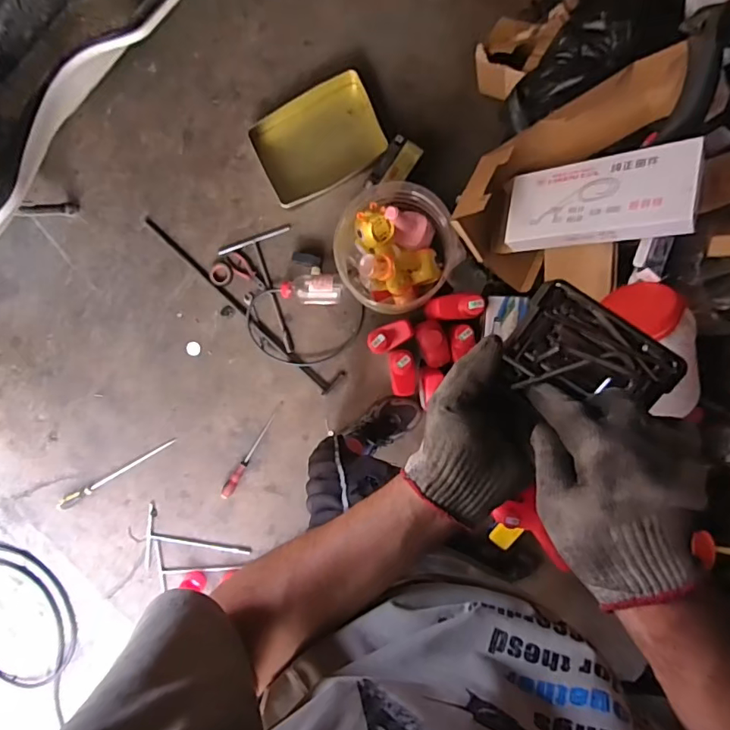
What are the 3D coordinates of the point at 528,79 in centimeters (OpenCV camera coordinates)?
(34.5, -59.9, 115.0)

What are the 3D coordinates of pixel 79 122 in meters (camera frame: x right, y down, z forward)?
(-0.742, -0.618, 1.327)

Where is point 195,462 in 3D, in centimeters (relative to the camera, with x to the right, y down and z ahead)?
(-48.7, 28.5, 137.5)

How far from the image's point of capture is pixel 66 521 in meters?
1.371

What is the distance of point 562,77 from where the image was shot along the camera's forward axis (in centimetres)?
105.9

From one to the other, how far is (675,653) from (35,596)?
5.908ft

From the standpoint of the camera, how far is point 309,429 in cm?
136.1

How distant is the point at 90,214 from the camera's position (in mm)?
1345

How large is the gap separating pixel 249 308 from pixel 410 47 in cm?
76.8

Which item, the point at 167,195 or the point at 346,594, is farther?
the point at 167,195

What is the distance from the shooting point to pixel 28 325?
4.423 feet

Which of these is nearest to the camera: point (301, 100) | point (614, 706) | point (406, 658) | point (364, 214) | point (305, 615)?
point (614, 706)

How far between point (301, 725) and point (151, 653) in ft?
0.327

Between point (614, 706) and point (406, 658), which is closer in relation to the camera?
point (614, 706)

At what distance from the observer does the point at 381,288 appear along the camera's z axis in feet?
4.068

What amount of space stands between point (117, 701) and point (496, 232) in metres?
1.077

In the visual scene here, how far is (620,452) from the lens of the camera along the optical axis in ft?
0.970

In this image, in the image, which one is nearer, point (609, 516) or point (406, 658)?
point (609, 516)

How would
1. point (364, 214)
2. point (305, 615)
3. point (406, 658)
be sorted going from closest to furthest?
1. point (406, 658)
2. point (305, 615)
3. point (364, 214)

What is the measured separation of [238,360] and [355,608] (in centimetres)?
107.0

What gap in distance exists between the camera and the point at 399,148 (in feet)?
4.124

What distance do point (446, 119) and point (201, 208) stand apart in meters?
0.683

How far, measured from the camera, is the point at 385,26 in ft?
4.426
